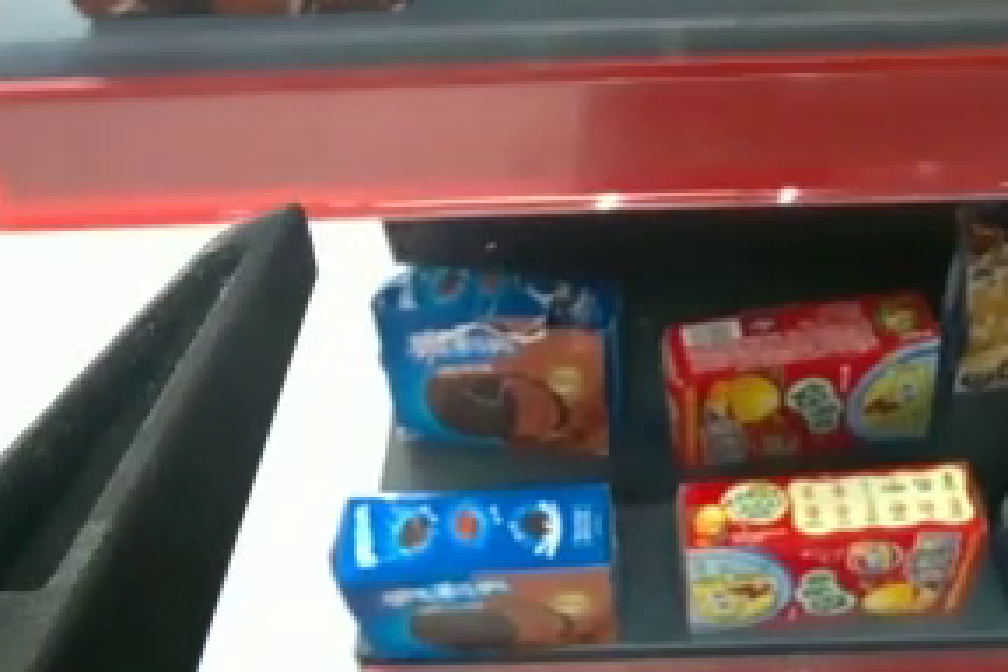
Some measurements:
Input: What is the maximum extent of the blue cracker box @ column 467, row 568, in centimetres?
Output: about 12.9 cm
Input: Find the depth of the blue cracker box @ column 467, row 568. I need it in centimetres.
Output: about 53.6 cm
